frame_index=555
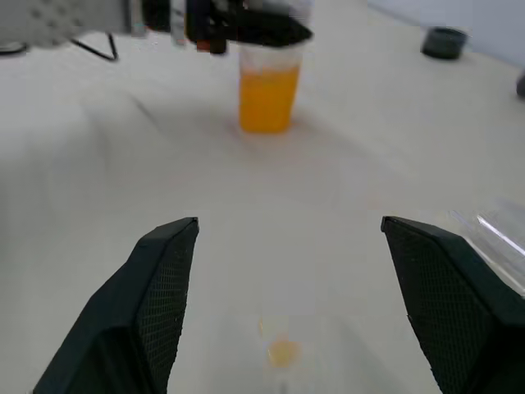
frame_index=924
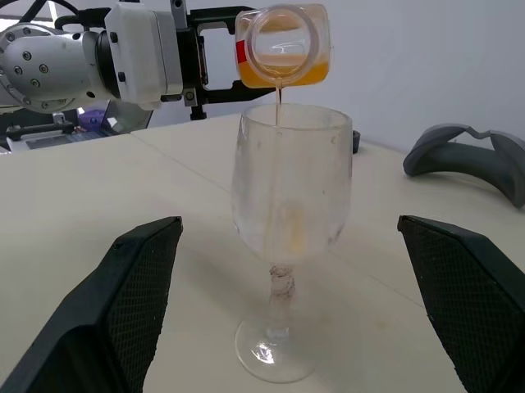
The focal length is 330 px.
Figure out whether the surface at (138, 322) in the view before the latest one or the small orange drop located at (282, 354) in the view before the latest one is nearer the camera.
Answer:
The surface at (138, 322) in the view before the latest one
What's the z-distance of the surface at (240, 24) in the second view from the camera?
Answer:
Roughly 15.9 centimetres
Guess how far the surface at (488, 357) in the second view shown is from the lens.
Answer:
Roughly 6.3 centimetres
